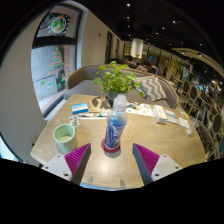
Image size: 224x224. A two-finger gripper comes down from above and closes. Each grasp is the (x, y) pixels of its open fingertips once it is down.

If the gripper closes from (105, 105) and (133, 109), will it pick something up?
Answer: Yes

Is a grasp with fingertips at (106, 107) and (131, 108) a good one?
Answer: Yes

